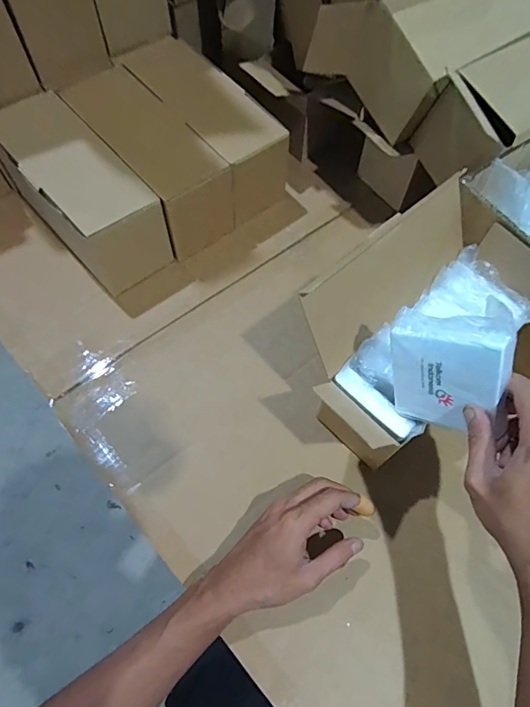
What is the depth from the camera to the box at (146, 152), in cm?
53.8
